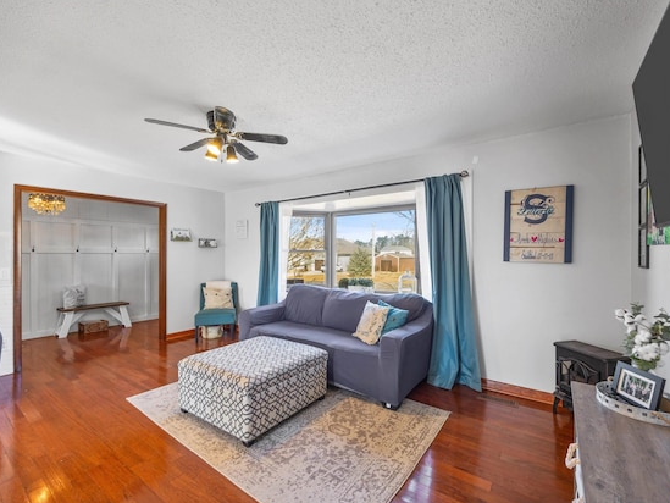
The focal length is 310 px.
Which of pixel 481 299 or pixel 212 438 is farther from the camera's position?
pixel 481 299

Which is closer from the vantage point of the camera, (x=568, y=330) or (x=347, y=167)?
(x=568, y=330)

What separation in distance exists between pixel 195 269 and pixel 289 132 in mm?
3209

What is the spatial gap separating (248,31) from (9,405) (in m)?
3.51

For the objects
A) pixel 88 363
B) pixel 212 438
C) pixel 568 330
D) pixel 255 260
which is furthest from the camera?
pixel 255 260

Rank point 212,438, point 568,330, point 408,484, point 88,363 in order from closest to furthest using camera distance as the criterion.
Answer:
point 408,484, point 212,438, point 568,330, point 88,363

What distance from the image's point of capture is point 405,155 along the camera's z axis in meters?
3.45

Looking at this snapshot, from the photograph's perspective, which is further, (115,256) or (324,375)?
(115,256)

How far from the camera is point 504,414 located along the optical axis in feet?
8.30

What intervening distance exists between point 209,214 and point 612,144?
5083mm

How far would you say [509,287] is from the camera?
9.46 feet

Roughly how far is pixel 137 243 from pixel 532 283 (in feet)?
20.6

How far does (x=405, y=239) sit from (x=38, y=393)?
4011mm

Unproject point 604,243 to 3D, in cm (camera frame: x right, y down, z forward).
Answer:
(214, -6, 247)

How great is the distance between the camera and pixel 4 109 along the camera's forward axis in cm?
232

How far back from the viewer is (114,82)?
1951 mm

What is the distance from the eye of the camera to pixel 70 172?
3724mm

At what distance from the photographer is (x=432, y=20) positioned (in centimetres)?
144

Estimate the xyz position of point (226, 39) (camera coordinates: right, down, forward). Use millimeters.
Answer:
(-550, -1073, 1566)

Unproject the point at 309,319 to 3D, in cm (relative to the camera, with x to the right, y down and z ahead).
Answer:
(-31, 82, 378)

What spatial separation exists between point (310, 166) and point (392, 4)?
2.58 m

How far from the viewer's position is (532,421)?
7.93ft

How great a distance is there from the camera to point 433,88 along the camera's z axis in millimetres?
2032
